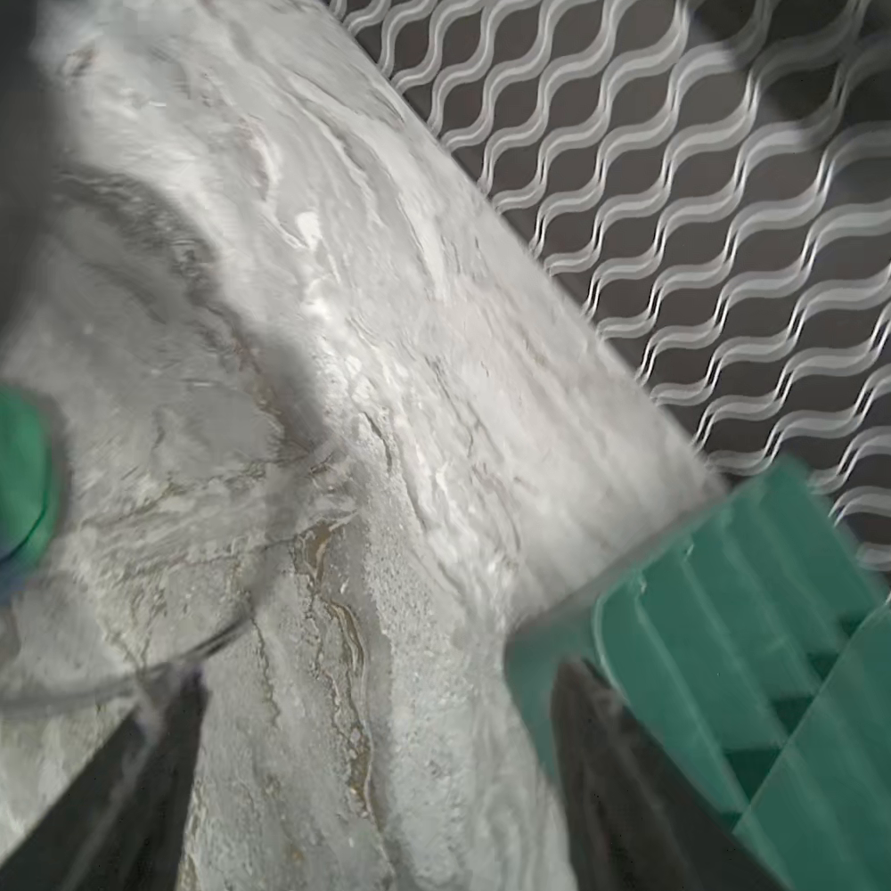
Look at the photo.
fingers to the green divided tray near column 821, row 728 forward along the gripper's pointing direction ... 163 millimetres
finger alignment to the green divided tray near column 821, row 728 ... right: 269 millimetres, then down: 261 millimetres
